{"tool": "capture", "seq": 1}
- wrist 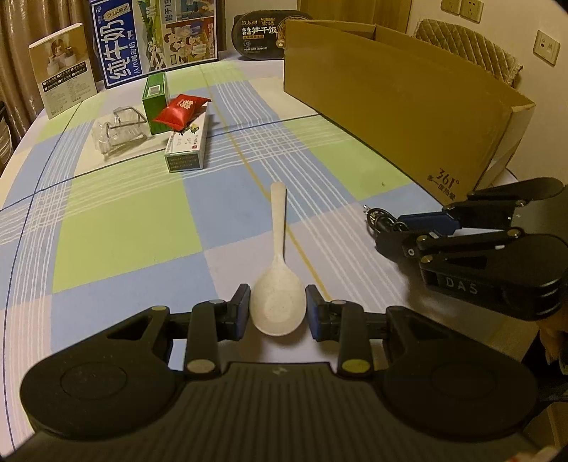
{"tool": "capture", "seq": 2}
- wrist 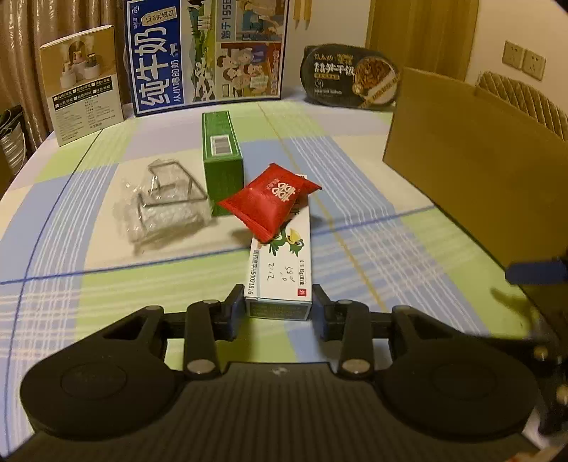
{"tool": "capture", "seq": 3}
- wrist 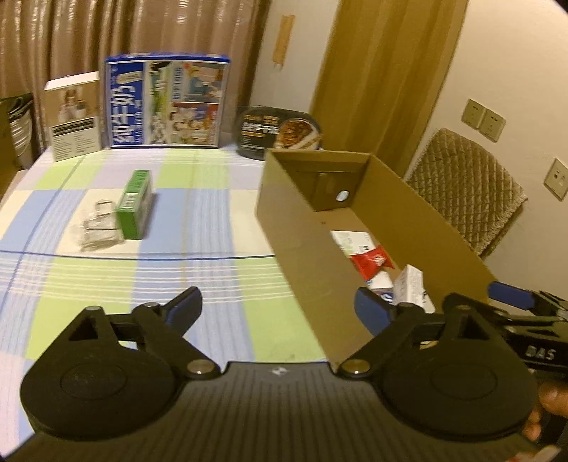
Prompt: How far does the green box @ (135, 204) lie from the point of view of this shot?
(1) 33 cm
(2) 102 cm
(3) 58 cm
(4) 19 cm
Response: 1

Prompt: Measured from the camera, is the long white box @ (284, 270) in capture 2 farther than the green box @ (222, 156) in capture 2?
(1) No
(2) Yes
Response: 1

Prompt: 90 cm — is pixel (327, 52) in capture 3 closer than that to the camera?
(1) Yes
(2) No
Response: 1

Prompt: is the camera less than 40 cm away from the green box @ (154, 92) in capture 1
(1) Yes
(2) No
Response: 1

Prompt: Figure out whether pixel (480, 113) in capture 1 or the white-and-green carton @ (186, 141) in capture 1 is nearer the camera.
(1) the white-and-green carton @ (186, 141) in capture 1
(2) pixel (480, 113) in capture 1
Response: 2

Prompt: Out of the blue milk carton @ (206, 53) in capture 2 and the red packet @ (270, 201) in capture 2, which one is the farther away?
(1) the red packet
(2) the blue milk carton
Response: 2

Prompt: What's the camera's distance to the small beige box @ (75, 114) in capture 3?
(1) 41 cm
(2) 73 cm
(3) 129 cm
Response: 1

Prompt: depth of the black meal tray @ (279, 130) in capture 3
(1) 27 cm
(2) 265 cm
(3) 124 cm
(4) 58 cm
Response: 4

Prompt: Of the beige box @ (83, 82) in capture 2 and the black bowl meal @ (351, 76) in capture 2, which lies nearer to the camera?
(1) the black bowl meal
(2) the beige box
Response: 2

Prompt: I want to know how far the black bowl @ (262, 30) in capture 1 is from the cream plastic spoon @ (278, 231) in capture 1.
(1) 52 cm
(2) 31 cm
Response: 1

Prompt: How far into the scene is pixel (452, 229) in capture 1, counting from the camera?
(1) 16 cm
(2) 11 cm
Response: 1

